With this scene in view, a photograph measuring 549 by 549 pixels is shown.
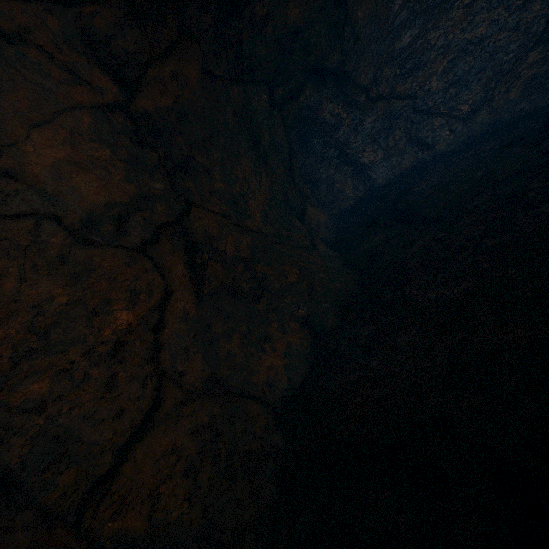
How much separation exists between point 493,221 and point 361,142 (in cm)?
516

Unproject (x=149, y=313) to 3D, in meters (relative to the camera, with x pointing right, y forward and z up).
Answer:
(-1.17, 2.58, -0.37)

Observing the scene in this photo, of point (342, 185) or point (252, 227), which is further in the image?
point (342, 185)

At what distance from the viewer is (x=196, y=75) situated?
13.0ft

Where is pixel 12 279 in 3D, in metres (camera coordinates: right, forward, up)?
(-1.98, 2.07, -0.04)

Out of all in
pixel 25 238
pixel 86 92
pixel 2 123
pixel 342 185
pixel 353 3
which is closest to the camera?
pixel 25 238

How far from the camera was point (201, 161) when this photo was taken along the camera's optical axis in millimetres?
4383

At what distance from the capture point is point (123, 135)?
137 inches

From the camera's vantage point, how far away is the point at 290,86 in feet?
20.9

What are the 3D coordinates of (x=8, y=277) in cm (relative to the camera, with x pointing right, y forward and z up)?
(-200, 206, -2)

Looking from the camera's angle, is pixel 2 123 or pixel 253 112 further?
pixel 253 112

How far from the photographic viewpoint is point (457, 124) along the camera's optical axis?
6.40 meters

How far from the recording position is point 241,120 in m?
5.52

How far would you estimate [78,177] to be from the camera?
2.88 m

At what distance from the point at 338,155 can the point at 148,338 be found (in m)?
7.55

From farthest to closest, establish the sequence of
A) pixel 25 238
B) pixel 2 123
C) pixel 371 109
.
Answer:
pixel 371 109 > pixel 2 123 > pixel 25 238

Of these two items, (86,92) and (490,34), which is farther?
(490,34)

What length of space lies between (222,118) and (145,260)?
3.59 m

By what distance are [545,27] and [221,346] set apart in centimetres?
804

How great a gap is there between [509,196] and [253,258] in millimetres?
3473

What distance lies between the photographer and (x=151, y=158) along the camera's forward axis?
146 inches

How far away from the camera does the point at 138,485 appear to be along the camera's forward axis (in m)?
1.89

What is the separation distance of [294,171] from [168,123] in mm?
3847
